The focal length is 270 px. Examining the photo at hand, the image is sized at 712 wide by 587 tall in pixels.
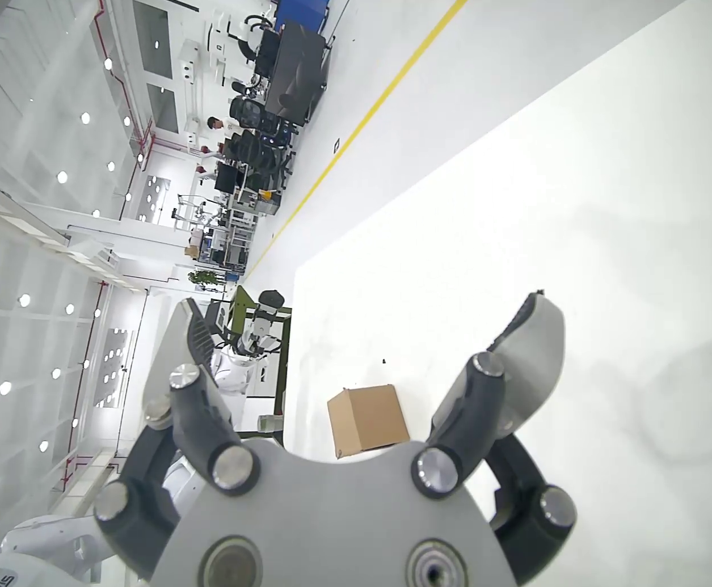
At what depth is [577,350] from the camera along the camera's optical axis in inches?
8.75

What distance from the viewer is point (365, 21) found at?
221.9cm

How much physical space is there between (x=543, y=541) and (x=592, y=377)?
210mm

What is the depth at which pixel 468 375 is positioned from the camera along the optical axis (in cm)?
8.0

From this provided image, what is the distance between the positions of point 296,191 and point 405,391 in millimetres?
3250

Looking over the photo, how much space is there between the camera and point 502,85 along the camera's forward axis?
100.5cm

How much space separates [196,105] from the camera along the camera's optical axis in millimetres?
5139

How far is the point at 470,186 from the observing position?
34.0 cm

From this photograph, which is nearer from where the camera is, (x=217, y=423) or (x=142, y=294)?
(x=217, y=423)

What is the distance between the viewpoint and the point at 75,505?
4.05 m

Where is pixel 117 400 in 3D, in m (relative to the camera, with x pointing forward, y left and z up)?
(5.368, 5.063, -2.284)

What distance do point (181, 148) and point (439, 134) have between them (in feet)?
21.77

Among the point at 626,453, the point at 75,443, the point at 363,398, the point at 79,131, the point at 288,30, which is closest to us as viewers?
the point at 626,453

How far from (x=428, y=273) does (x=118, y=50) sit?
780.5 centimetres

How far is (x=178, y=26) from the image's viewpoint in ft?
13.44

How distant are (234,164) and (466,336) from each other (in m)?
3.90

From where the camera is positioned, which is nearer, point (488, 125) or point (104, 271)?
point (488, 125)

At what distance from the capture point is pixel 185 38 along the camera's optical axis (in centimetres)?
427.4

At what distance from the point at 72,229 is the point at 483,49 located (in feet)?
20.84

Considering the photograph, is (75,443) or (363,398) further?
(75,443)

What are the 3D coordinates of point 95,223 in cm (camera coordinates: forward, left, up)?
(437.8, 466.9, 124.6)

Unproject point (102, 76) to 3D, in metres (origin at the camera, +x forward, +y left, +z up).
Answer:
(4.390, 4.914, 4.187)

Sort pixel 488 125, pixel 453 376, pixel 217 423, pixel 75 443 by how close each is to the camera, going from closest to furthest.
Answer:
pixel 217 423
pixel 453 376
pixel 488 125
pixel 75 443
